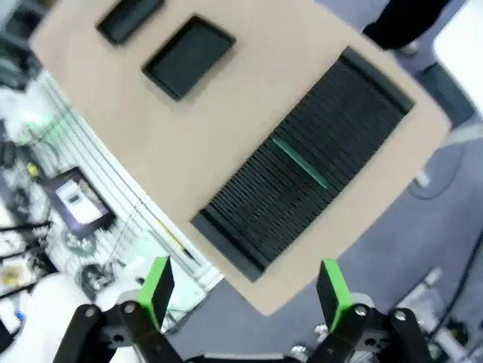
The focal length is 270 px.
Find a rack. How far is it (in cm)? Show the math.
Location: (333, 135)
Edges: (270, 134), (336, 195)
Apparent span = √((336 − 270)² + (195 − 134)²) = 90 px
Physical span ≈ 17.5 cm
Distance = focal length × physical span ÷ apparent span = 270 × 17.5 ÷ 90 = 52.5 cm
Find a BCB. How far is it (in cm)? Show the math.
Location: (299, 162)
Edges: (274, 136), (328, 187)
Apparent span = √((328 − 274)² + (187 − 136)²) = 74 px
Physical span ≈ 14.3 cm
Distance = focal length × physical span ÷ apparent span = 270 × 14.3 ÷ 74 = 52.2 cm
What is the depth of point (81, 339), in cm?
7.0
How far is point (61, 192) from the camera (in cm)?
69.0
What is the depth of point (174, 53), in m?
0.568
